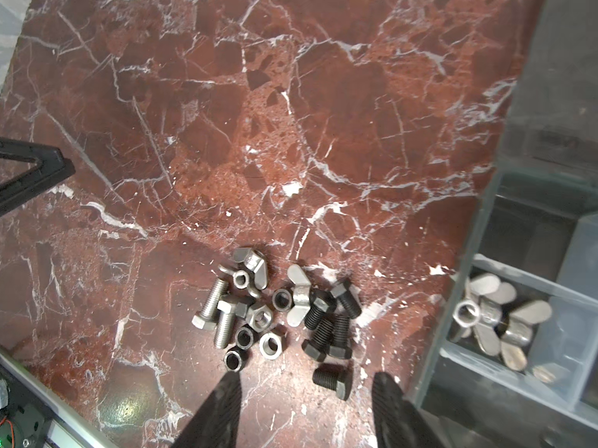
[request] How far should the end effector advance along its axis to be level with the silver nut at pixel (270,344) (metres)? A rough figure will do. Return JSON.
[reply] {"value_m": 0.13}
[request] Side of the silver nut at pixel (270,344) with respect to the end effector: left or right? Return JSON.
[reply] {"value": "left"}
